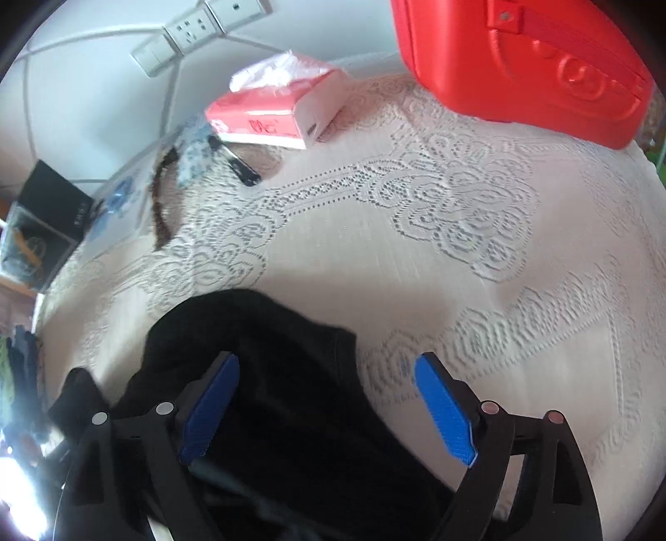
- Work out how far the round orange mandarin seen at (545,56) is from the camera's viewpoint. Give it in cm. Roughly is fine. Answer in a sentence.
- I can't answer that: there isn't a round orange mandarin in the photo.
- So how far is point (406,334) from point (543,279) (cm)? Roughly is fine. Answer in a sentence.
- It comes to 10 centimetres.
